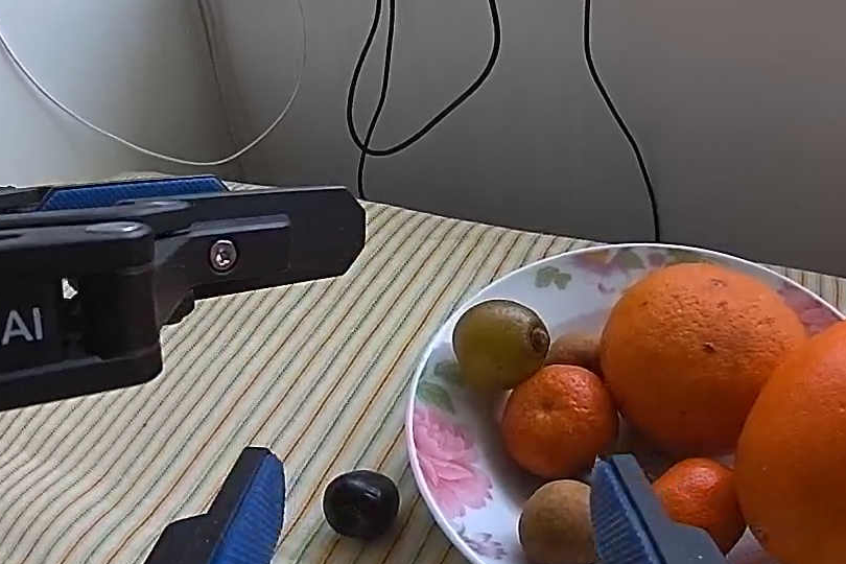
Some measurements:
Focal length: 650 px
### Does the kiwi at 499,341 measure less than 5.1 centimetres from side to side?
yes

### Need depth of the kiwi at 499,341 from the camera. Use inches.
8.5 inches

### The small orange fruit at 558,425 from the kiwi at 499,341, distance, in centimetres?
3.5 centimetres

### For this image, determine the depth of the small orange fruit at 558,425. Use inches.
7.8 inches

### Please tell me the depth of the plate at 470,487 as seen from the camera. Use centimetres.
19.5 centimetres

